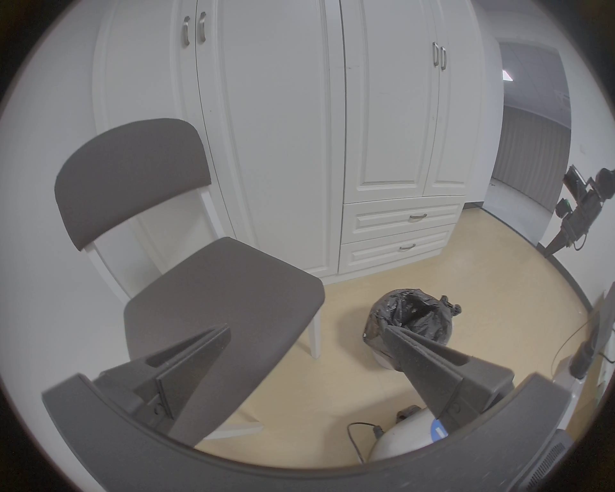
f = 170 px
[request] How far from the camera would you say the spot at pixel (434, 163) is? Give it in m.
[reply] 0.55 meters.
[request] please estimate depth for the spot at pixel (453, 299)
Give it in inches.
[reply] 27 inches.
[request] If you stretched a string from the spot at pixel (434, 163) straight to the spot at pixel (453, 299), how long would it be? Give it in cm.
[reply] 70 centimeters.
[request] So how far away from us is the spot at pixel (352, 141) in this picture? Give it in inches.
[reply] 18 inches.
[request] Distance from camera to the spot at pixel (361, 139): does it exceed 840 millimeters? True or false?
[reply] False.
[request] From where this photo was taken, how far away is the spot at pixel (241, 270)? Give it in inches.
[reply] 14 inches.
